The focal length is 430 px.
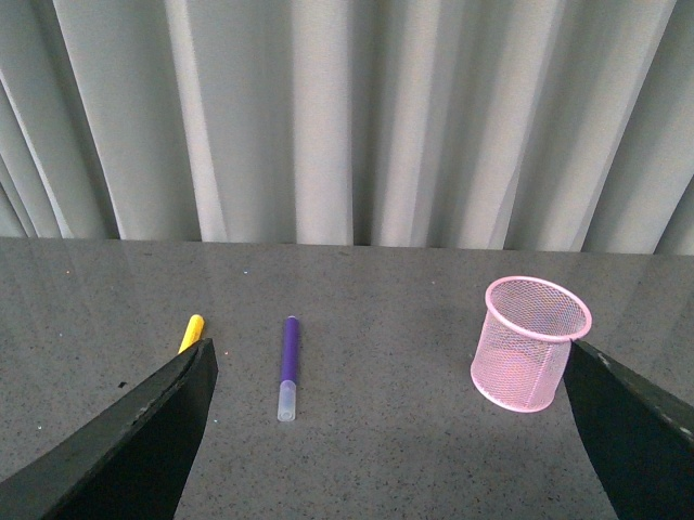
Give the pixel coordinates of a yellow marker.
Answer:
(192, 333)

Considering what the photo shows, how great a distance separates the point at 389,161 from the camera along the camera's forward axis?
0.601 metres

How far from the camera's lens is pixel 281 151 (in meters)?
0.619

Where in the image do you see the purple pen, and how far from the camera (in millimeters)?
(290, 367), 426 millimeters

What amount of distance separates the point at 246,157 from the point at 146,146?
139 millimetres

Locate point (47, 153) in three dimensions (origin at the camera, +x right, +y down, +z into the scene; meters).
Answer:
(-0.400, -0.151, 0.572)

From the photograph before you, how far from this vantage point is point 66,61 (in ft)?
1.766

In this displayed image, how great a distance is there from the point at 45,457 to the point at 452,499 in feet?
1.072

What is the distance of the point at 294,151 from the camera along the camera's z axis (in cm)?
60.1

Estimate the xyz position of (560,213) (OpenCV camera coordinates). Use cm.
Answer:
(32.2, -7.9, 65.0)

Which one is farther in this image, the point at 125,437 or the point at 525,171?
the point at 525,171

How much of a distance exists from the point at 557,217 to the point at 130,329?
60.6cm

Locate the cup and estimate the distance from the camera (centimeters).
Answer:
[530,342], 35.5 centimeters

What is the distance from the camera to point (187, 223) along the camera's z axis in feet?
2.274

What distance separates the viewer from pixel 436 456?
357mm

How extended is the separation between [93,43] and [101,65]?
0.078 ft

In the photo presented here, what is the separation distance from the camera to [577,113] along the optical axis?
1.892ft

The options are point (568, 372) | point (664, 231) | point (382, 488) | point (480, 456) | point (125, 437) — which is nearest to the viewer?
point (125, 437)

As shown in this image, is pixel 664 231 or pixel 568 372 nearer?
pixel 568 372

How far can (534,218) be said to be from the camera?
678mm
